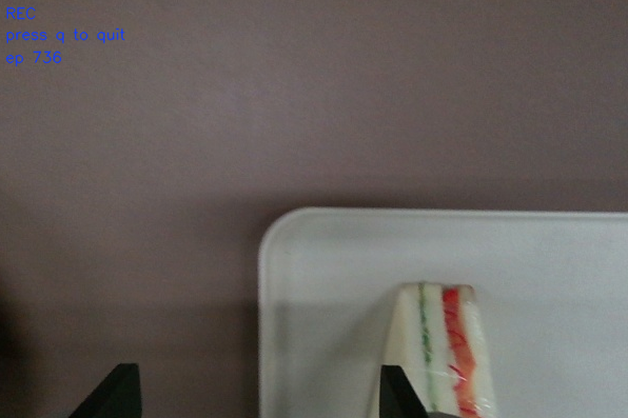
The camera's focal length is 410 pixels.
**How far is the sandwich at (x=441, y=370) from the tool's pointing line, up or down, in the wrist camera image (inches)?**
1.6 inches down

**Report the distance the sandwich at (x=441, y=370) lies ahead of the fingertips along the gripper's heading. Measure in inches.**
3.0 inches

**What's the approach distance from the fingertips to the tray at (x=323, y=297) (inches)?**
4.5 inches

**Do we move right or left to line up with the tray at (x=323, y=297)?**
right

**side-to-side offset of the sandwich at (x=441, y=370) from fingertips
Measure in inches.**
4.0 inches right

